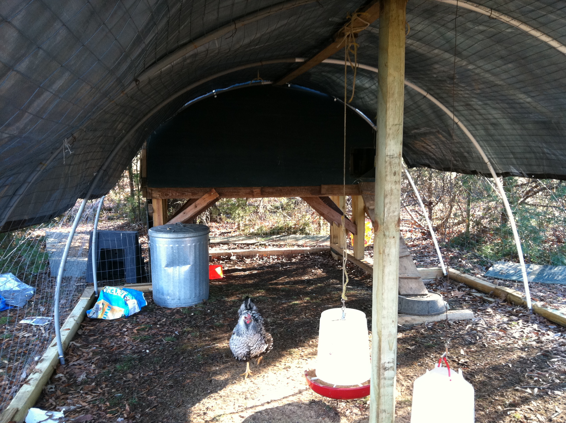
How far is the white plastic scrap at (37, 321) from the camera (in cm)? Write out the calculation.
Edge pixels: (21, 320), (50, 322)
True size ≈ 32.2 cm
Apparent size = √((50 − 21)² + (322 − 320)²) = 29 px
Focal length ≈ 390 px
Distance from the camera = focal length × true size / apparent size = 390 × 32.2 / 29 = 433.0 cm
